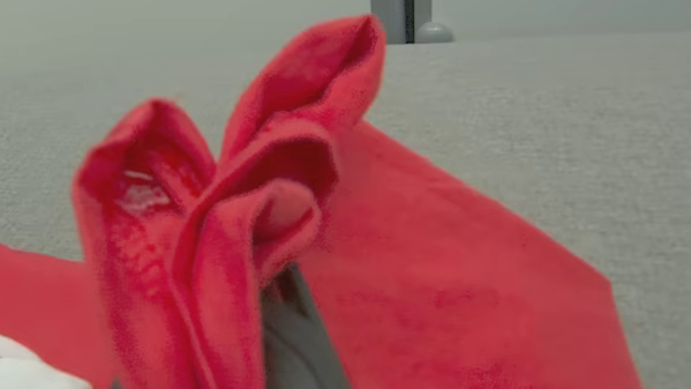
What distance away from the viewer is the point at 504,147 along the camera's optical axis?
0.258 m

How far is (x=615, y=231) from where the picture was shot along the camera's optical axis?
21.5cm

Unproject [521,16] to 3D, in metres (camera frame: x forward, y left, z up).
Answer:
(0.619, -0.177, 0.183)

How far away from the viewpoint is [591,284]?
7.47 inches

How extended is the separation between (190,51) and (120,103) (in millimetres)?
388

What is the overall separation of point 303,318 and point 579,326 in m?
0.121

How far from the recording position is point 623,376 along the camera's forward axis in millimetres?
165

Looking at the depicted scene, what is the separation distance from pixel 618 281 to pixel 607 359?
0.038 metres

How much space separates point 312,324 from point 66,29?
769mm

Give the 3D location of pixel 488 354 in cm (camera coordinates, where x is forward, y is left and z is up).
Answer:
(16.1, -3.8, -4.3)

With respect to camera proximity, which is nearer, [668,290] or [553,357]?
[553,357]

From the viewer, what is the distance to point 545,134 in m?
0.264

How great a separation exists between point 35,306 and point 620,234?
20.9 centimetres

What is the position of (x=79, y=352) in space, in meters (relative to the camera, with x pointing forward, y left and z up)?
(0.170, 0.086, -0.052)

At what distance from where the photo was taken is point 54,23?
0.706 meters

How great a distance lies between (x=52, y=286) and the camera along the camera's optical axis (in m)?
0.196

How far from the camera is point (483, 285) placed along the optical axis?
0.177 meters

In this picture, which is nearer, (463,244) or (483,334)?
(483,334)

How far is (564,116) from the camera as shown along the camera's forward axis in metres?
0.274

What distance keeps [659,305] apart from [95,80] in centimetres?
34.7
